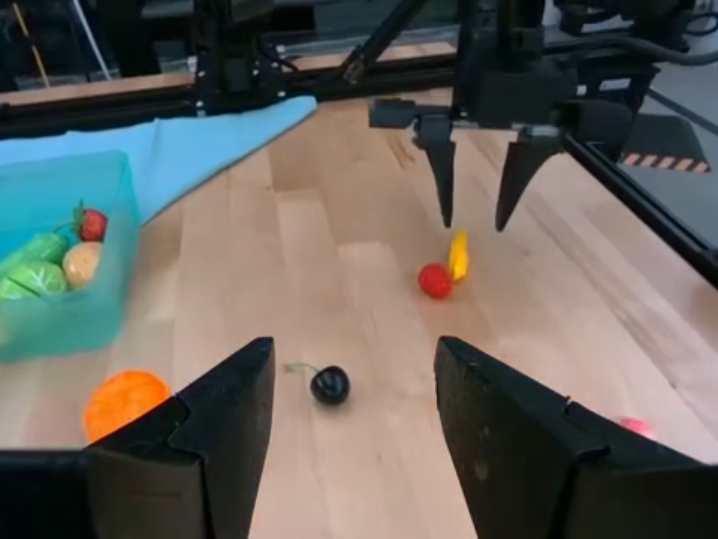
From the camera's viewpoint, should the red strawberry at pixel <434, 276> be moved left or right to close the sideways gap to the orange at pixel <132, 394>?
left
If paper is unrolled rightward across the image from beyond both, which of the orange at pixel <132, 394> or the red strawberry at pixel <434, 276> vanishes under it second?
the red strawberry
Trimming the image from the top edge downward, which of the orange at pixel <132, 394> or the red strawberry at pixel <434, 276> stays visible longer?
the orange
